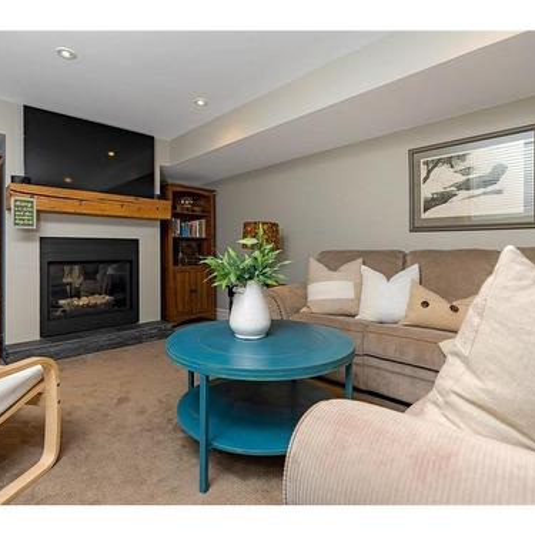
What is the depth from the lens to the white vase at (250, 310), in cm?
167.3
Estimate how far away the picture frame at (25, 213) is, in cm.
290.2
